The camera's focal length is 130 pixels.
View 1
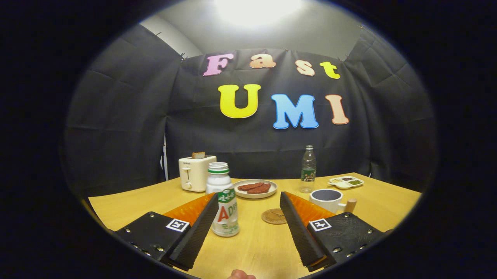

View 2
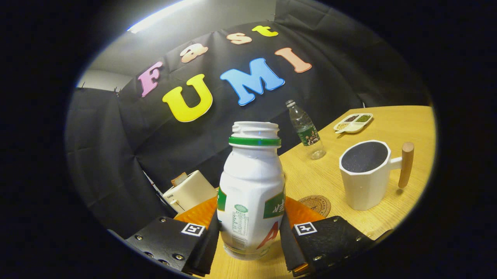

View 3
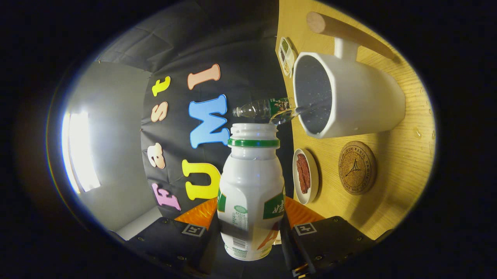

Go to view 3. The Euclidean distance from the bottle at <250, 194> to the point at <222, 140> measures 726 mm.
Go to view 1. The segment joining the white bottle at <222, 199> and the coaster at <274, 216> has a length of 195 mm.
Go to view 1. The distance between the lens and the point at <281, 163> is 856 mm.
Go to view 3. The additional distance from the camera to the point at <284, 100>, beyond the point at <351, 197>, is 188 mm.
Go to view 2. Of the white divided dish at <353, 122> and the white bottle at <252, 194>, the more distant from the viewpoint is the white divided dish.
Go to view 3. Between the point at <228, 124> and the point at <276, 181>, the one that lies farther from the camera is the point at <228, 124>.
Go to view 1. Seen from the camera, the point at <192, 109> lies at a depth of 906 mm.
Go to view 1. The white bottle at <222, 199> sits 199 mm from the camera.
